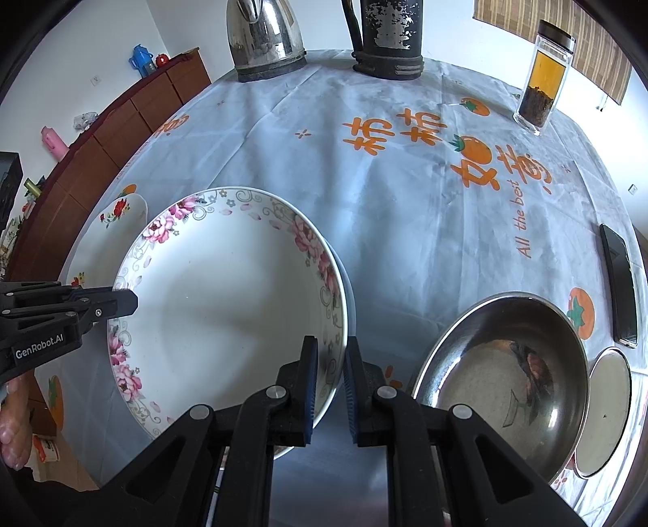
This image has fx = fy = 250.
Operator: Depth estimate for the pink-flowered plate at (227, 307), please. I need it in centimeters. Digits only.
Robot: 15.8
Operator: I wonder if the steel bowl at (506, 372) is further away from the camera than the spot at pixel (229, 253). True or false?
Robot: false
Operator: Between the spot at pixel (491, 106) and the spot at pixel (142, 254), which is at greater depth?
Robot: spot at pixel (491, 106)
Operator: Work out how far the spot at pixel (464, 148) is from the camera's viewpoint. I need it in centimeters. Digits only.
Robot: 23.5
